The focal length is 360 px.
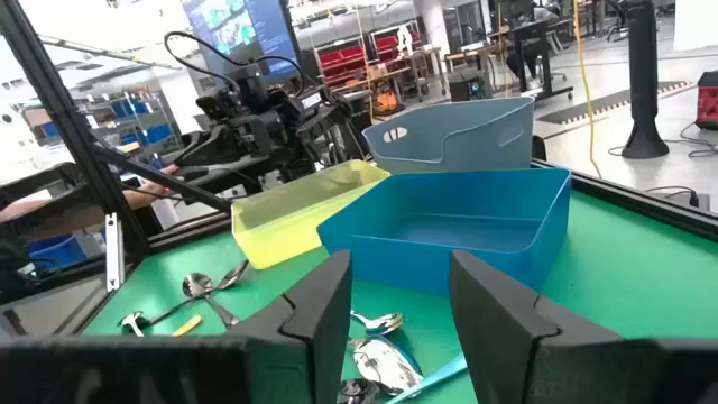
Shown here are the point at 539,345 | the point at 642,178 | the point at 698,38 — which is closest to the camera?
the point at 539,345

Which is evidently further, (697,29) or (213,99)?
(697,29)

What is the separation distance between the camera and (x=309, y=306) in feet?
0.223

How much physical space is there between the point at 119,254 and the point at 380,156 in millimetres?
501

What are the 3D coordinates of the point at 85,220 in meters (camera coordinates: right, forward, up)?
(-0.577, 0.752, -0.036)

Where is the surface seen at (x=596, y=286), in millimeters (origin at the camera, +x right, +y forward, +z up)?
(220, 338, -78)

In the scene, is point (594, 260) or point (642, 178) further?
point (642, 178)

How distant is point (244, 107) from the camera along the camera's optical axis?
0.617 metres

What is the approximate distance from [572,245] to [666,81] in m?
3.733

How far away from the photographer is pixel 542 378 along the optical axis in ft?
0.197

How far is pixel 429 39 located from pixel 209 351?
5.014 m

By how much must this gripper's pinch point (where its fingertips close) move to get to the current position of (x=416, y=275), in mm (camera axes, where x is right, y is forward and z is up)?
(47, 276, -58)

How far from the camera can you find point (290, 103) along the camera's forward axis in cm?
67.9

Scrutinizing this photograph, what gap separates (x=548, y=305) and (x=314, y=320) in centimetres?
4.5

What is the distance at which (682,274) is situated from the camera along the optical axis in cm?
32.4

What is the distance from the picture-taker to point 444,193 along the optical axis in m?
0.539

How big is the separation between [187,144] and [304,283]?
567mm

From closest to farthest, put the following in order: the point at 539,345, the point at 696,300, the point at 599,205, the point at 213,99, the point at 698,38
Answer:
the point at 539,345, the point at 696,300, the point at 599,205, the point at 213,99, the point at 698,38

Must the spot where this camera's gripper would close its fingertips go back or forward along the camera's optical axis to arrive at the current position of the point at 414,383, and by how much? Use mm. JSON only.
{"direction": "forward", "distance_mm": 175}

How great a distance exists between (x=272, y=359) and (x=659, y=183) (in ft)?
7.808

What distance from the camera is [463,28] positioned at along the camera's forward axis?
4429mm

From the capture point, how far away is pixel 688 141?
2.170 meters

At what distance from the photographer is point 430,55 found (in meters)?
4.553

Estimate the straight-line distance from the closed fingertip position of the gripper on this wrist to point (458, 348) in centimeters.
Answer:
24.5

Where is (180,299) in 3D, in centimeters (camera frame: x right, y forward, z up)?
(-26.9, 53.5, -14.2)

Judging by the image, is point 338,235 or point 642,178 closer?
point 338,235

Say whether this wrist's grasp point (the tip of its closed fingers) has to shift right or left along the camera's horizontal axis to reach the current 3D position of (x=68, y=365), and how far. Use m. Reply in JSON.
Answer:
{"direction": "left", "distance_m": 0.039}
